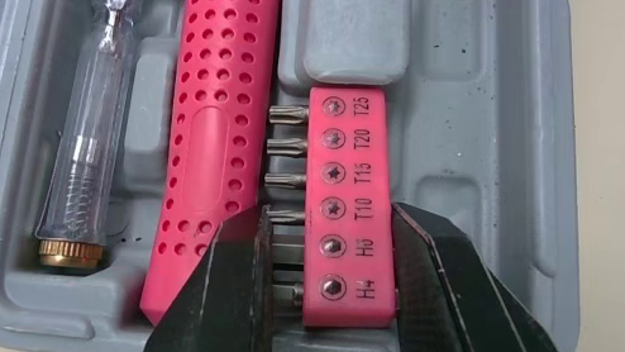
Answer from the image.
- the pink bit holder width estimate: 16 mm
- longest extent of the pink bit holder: 47 mm
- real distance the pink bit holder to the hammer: 34 mm
